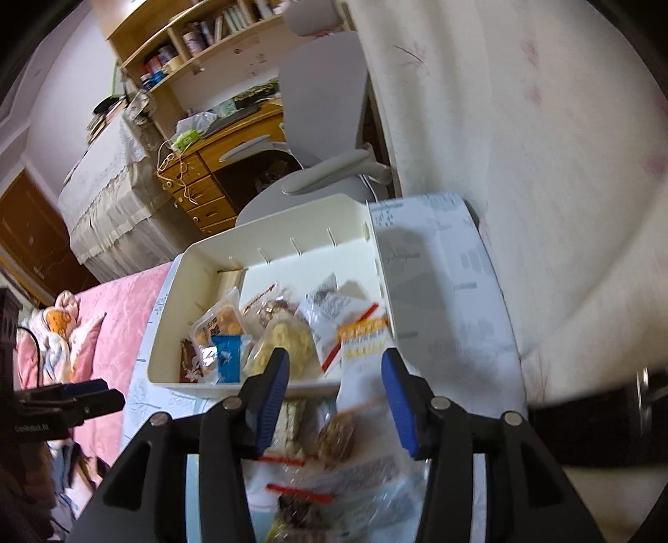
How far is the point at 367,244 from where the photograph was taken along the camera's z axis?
1.252ft

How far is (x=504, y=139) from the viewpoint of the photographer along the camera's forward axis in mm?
175

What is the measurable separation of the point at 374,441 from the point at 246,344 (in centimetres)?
18.2

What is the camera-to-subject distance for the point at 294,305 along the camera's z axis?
0.346 metres

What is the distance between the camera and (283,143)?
2.992 ft

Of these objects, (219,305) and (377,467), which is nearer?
(377,467)

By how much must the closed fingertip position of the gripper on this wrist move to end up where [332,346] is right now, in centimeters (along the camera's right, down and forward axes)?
(-0.4, 2.4, 13.3)

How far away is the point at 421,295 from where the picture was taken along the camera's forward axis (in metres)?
0.313

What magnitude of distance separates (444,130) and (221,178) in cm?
122.8

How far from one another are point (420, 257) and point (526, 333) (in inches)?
7.20

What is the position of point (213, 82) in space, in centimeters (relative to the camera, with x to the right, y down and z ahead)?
(-75.8, -128.2, 107.6)

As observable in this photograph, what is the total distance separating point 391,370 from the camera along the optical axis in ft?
0.340

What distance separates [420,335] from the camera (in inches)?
11.25

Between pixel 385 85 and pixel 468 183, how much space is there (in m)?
0.206

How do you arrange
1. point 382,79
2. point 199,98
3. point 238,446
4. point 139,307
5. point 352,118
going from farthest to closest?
point 199,98 > point 139,307 > point 352,118 > point 382,79 > point 238,446

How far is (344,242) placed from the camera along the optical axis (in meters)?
0.396

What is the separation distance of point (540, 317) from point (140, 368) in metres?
0.630

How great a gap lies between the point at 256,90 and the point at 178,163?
23.64 inches

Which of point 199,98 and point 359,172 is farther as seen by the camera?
point 199,98

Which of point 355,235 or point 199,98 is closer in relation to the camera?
point 355,235

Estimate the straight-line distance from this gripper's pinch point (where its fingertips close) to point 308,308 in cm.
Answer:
15.0

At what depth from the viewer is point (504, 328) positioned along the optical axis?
25.4cm

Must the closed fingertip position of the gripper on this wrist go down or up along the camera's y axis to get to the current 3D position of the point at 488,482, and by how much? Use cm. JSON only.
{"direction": "down", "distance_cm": 2.4}

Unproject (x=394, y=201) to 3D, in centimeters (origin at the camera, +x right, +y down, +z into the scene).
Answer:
(10.4, -15.4, 42.8)

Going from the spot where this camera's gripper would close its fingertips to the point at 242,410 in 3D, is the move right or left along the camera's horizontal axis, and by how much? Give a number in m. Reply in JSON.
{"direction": "left", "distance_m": 0.032}

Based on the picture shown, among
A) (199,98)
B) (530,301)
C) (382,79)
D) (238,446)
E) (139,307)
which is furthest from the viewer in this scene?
(199,98)

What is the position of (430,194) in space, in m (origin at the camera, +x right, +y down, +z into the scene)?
(0.170, -0.167, 0.415)
